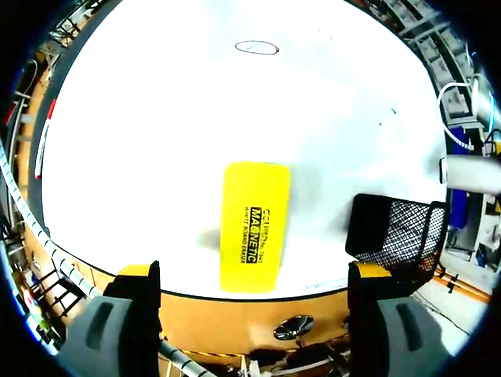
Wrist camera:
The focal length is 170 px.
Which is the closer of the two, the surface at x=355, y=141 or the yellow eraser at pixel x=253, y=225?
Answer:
yellow eraser at pixel x=253, y=225
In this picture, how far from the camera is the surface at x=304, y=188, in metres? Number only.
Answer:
0.151
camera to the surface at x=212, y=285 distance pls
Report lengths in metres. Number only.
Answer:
0.147
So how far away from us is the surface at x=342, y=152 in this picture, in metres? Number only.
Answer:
0.154
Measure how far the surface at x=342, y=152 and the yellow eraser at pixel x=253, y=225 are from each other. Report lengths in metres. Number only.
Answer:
0.120
